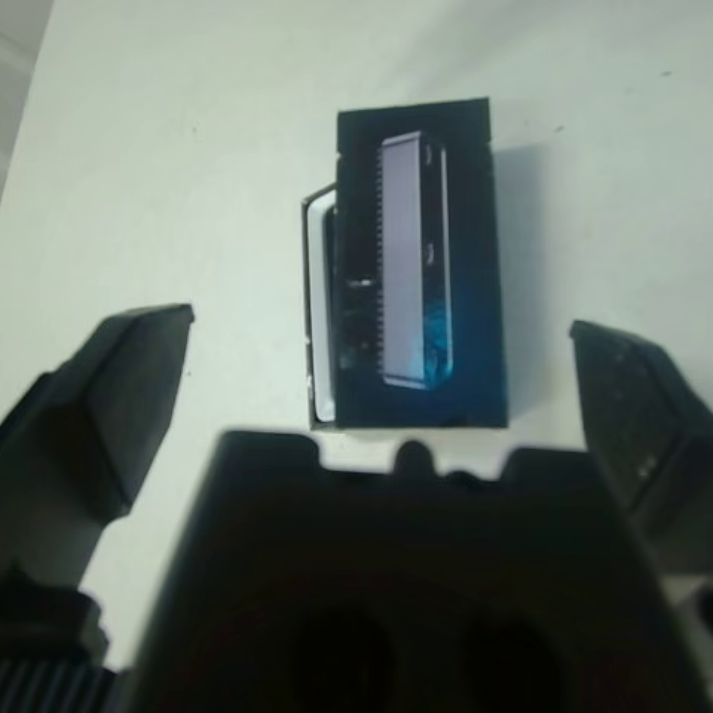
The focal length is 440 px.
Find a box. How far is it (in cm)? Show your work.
Location: (400, 238)
Edges: (391, 109), (409, 426)
Size in pixels = sqrt((409 - 391)^2 + (426 - 109)^2) = 318 px
Actual size: about 10.8 cm
Depth = focal length * actual size / size in pixels = 440 * 10.8 / 318 = 14.9 cm
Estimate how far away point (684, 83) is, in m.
0.139
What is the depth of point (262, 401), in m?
0.215
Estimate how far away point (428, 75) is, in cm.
19.9
